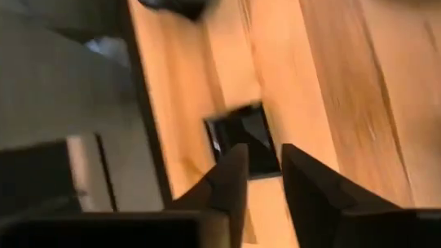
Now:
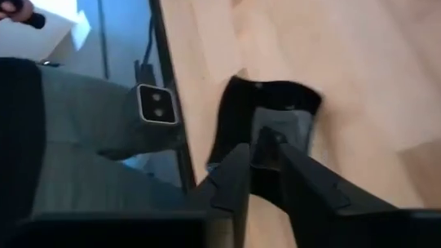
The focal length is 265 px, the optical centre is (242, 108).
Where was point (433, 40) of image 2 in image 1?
out of view
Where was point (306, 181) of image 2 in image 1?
on the gripper
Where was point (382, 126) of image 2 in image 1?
out of view
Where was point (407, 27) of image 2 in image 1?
out of view
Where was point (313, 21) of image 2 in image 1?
out of view
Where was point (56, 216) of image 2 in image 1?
on the gripper
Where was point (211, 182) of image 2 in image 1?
on the gripper
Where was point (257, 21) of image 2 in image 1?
out of view
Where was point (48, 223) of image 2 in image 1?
on the gripper
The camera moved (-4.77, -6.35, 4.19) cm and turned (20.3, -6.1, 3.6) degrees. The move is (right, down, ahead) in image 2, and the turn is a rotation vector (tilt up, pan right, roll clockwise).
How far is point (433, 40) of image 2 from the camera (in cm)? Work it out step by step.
In image 1: out of view, so can't triangulate
Depth by eye ≈ 17.1 cm
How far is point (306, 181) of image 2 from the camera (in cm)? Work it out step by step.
In image 1: it moves with the camera, so can't triangulate
Depth by eye ≈ 7.2 cm
